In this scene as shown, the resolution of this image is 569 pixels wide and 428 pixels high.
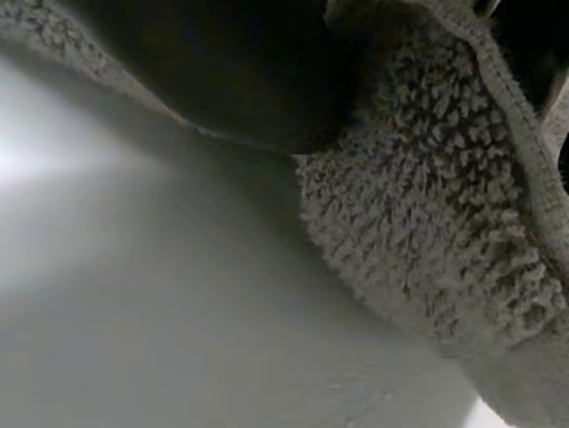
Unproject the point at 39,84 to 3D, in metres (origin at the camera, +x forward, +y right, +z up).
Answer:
(0.169, -0.055, 0.030)

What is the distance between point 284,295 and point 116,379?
0.145 ft

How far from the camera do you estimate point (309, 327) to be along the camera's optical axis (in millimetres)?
162

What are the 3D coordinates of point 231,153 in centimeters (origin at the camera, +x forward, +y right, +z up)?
(18.2, -1.3, 1.5)

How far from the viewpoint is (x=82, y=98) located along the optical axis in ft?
0.57

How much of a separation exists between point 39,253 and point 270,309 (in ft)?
0.16

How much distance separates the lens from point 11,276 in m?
0.14

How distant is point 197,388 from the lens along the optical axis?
0.14 m

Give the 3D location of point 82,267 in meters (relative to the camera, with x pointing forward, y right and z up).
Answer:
(0.145, -0.039, -0.010)

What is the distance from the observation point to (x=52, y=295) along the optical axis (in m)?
0.14

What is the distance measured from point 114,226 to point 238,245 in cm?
2.8

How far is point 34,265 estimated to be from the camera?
14.1cm

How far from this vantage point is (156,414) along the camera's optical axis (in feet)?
0.44

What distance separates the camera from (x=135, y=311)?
14.4 centimetres

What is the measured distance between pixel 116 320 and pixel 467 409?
88 mm

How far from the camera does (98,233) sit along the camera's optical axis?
152 mm

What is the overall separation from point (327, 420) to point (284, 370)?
0.046ft
